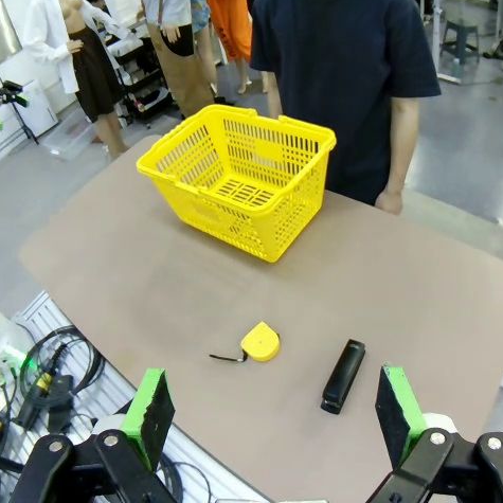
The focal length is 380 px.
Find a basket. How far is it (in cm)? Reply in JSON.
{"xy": [240, 175], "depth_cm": 94.8}
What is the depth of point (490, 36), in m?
3.635
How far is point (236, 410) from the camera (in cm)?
59.4
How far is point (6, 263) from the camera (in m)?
2.338
